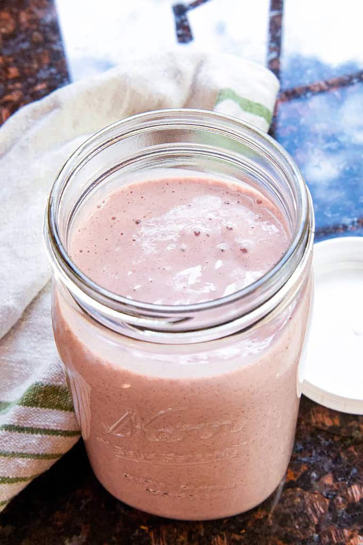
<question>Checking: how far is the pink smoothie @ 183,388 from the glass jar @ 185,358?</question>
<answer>Roughly 0.4 inches in a straight line.</answer>
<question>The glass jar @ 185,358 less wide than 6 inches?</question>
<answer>Yes.</answer>
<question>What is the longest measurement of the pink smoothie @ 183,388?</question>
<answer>That's around 4.5 inches.</answer>
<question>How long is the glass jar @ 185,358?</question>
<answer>Estimated 5.3 inches.</answer>
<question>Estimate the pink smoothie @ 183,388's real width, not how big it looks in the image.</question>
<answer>3.2 inches</answer>
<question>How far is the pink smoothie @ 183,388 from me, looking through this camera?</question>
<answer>Approximately 13.6 inches.</answer>
